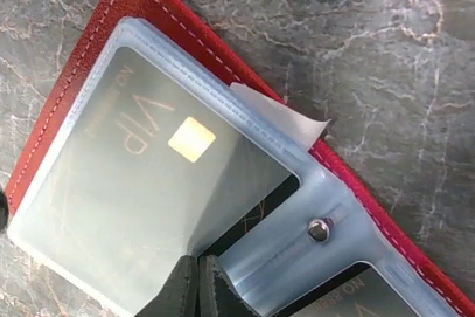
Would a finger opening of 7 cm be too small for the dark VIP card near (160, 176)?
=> no
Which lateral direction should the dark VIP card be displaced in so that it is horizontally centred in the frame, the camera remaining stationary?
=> right
